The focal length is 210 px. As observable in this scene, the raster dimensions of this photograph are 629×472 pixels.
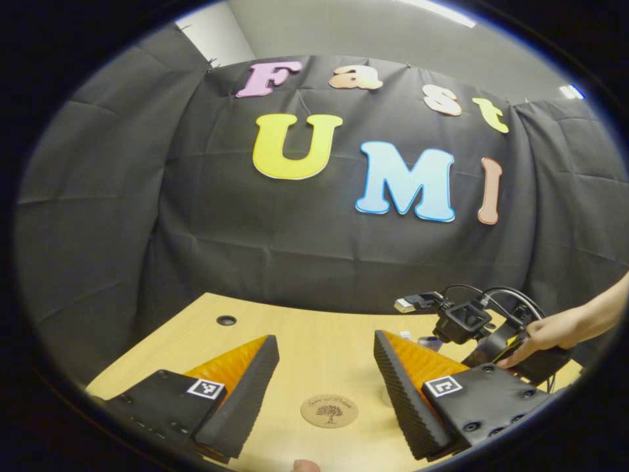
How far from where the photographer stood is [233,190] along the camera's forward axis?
786 millimetres

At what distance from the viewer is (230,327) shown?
0.511 meters

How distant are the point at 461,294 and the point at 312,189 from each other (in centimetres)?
86.2

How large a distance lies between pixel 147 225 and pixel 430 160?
1.306 metres

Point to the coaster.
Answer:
(329, 411)

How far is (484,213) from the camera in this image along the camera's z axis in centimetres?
74.8

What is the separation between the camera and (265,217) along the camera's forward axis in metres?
0.791

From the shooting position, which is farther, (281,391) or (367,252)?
(367,252)

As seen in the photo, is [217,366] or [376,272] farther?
[376,272]

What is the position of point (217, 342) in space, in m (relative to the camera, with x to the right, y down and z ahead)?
(-0.247, 0.299, 0.421)

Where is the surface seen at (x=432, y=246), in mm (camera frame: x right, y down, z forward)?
(492, 46, 780)

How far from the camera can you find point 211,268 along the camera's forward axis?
2.579 ft

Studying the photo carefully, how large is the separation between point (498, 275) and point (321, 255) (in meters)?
0.932

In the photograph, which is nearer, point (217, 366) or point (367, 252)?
point (217, 366)

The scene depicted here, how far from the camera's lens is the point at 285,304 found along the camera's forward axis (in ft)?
2.651

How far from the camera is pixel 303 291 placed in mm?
806

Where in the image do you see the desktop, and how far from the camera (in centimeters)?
[312, 328], 58.7 centimeters

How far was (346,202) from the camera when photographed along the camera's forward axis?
31.39 inches

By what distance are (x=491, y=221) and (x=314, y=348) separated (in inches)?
39.21
